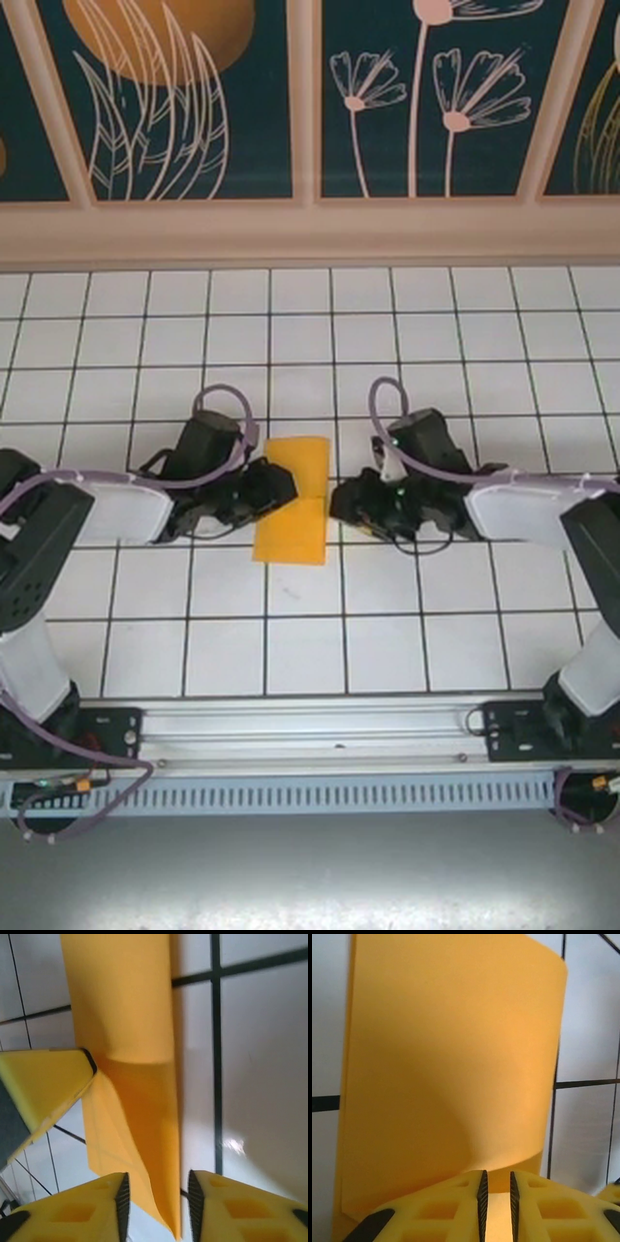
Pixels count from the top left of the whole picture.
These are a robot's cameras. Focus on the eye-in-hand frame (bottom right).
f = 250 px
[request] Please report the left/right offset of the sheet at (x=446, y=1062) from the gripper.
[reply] 1.9 centimeters to the left
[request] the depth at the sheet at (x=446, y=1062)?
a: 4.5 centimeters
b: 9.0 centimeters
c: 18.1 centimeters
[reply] b
